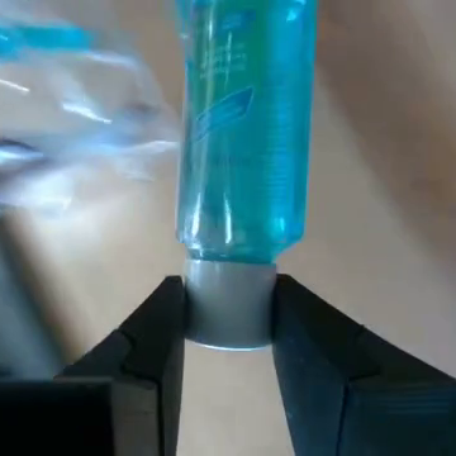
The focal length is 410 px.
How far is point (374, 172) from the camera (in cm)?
19.3
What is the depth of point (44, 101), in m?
0.310
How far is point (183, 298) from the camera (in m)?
0.092
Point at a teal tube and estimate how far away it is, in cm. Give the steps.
Position in the image: (242, 127)
Opposite edges: (185, 131), (308, 132)
Span in pixels = √((308 − 185)² + (132 − 131)²) = 123 px
Physical span ≈ 2.8 cm
Depth = focal length × physical span / span in pixels = 410 × 2.8 / 123 = 9.3 cm
